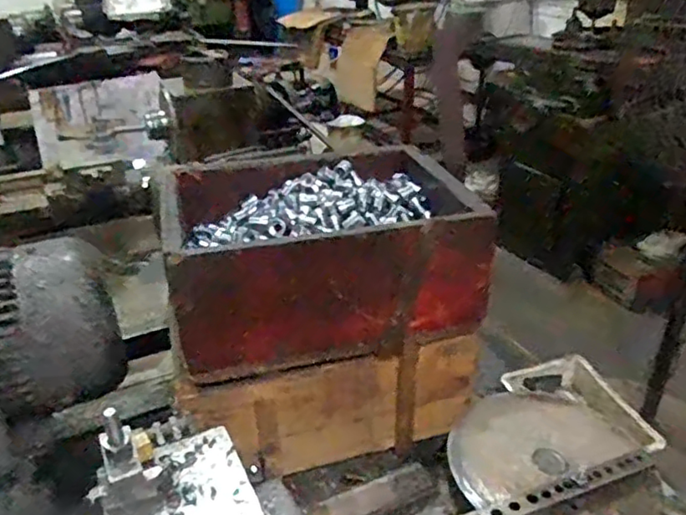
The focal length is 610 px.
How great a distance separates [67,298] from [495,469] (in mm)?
461

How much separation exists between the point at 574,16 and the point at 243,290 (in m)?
2.394

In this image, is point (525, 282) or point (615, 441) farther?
point (525, 282)

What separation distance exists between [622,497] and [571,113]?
2148 millimetres

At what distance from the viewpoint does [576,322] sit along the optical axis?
2.306 metres

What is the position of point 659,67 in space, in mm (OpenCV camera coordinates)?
(1053, -632, 2059)

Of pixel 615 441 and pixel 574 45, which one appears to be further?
pixel 574 45

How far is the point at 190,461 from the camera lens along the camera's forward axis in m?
0.520

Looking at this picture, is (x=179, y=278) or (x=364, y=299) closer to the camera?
(x=179, y=278)

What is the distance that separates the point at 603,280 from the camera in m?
2.476

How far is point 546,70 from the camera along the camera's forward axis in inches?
94.41

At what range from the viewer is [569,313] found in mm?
2282

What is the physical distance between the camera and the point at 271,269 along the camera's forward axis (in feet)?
2.034

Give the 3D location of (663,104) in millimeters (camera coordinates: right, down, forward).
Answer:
(1132, -540, 2194)

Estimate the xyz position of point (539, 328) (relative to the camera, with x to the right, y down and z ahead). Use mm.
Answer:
(743, 270, 2342)

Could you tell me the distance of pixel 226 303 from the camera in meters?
0.621

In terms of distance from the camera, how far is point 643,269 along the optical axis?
7.857ft

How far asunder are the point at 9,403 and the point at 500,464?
47.8 centimetres

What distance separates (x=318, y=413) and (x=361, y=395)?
5.5 cm

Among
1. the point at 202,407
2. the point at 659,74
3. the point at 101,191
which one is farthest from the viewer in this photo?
the point at 659,74

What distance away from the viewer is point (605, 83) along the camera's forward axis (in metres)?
2.225

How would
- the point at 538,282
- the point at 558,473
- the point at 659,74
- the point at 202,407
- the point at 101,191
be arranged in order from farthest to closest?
the point at 538,282 > the point at 659,74 > the point at 101,191 > the point at 202,407 > the point at 558,473

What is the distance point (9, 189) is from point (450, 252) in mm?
1045
